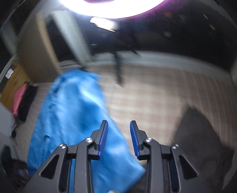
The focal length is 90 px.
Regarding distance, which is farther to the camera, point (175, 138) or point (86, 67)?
point (86, 67)

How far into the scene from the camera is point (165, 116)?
22.1 centimetres

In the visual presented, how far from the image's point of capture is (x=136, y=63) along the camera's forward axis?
34.4 centimetres

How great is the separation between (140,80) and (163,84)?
0.268 feet

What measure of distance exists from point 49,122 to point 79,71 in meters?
0.233

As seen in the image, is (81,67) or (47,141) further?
(81,67)

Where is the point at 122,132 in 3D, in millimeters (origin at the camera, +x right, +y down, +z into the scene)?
(9, 84, 226)

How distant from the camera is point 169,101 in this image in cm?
24.0

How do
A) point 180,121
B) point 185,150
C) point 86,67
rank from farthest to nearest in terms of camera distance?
1. point 86,67
2. point 180,121
3. point 185,150

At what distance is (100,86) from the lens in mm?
320

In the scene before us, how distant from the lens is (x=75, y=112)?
0.257 metres

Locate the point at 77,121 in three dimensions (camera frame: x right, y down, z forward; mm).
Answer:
(-122, 65, 246)

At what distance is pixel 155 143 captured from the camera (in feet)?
0.233

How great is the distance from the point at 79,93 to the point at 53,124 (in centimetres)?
16.3

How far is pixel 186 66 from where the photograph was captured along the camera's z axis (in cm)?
28.4

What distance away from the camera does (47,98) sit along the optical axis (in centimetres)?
32.9

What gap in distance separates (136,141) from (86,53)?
439mm
